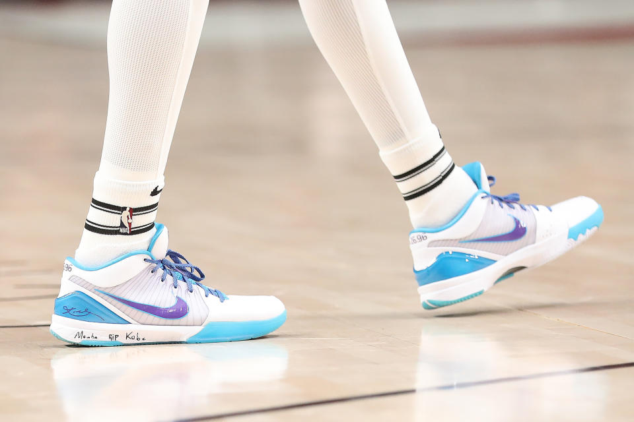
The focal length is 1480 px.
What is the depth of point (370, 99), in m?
2.12
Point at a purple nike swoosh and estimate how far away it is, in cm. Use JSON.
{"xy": [156, 310], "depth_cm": 199.7}
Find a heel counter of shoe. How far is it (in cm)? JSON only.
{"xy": [451, 267], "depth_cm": 216.1}
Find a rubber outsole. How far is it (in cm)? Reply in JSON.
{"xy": [199, 337], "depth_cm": 201.7}
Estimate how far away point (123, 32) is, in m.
1.91
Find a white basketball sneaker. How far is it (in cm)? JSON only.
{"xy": [154, 303], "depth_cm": 199.5}
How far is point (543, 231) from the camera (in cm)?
224.2
